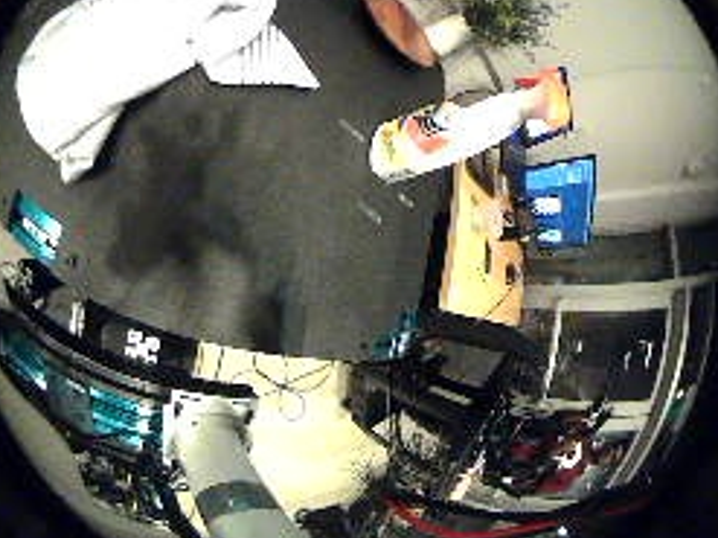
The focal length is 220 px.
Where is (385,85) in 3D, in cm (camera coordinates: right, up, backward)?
(5.4, 35.2, -32.8)

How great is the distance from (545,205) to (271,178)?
135.1 centimetres

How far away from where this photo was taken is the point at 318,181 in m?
0.26

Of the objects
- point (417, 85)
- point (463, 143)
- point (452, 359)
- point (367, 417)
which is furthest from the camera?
point (452, 359)

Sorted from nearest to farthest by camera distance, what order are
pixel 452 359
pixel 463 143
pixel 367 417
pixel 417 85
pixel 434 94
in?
1. pixel 463 143
2. pixel 417 85
3. pixel 434 94
4. pixel 367 417
5. pixel 452 359

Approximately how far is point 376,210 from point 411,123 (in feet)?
0.46

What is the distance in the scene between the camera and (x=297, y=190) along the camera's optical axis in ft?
0.79

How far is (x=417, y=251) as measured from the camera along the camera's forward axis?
41.0 cm

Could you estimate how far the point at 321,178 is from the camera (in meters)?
0.26

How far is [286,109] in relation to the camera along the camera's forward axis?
21.5 centimetres

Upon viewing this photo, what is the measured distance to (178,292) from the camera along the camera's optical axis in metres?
0.17

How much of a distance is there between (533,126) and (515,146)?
0.17 m

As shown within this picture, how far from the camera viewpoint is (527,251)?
1539 mm

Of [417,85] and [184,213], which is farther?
[417,85]

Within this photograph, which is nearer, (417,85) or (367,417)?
(417,85)

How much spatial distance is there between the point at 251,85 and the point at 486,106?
278 millimetres

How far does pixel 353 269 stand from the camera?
30.7 cm

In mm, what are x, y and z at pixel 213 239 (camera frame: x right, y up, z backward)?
(-142, 24, -186)

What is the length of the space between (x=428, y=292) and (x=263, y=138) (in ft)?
3.74

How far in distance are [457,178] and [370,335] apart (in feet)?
1.71

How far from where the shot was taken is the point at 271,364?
113.2cm

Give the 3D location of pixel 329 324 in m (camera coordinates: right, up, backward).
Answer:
(-0.038, -0.074, -0.288)
